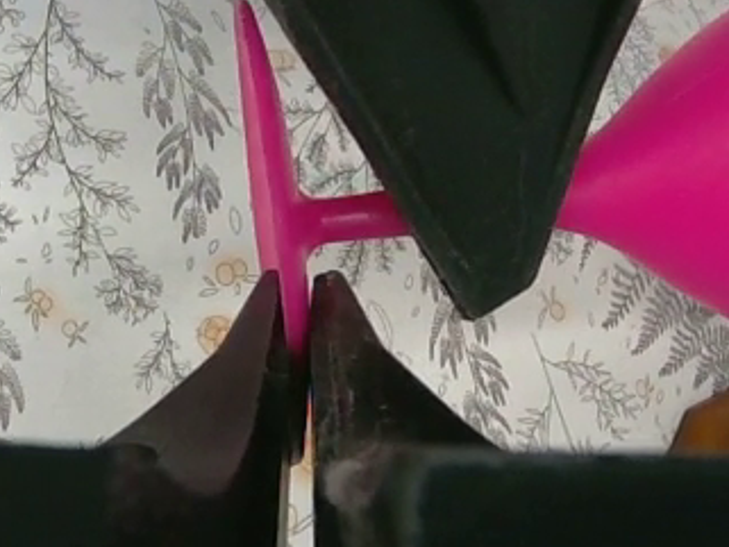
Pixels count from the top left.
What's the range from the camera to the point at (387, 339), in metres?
0.380

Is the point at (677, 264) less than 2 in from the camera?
no

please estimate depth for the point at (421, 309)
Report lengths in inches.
15.3

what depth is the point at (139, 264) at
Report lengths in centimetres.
34.0

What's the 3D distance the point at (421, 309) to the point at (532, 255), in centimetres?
24.5

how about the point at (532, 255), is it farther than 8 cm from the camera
yes

